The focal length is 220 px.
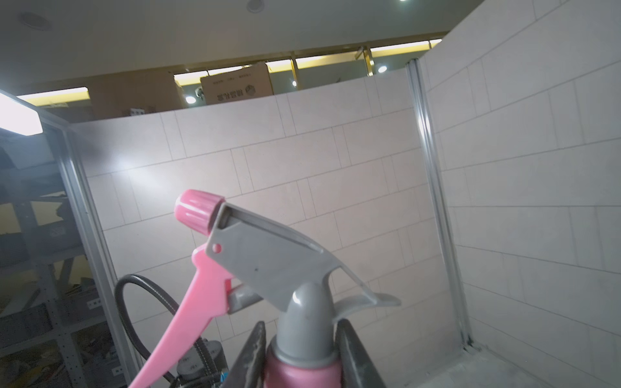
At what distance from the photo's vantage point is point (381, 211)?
728 millimetres

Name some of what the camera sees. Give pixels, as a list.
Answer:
- pink-and-grey spray nozzle [269, 254]

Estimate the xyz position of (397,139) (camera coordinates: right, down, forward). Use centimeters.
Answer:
(32.7, -21.0, 73.8)

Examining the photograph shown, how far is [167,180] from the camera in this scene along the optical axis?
60.0 cm

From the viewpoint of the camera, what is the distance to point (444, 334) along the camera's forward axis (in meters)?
0.78

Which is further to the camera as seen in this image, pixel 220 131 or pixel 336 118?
pixel 336 118

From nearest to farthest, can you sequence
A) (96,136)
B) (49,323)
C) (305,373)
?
(305,373), (96,136), (49,323)

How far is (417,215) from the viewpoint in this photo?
2.474ft

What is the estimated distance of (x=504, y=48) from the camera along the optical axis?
49.5 centimetres

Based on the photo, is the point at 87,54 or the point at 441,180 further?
the point at 87,54

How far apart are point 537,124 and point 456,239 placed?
378 millimetres

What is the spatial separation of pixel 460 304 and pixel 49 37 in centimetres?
268.2

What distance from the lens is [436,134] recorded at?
706 mm

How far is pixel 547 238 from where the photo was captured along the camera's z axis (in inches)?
19.89

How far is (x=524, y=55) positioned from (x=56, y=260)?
2.40m

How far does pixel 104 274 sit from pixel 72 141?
12.60 inches

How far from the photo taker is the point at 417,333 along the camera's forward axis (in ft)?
2.48

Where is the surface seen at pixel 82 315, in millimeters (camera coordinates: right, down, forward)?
(-1474, 683, 1465)
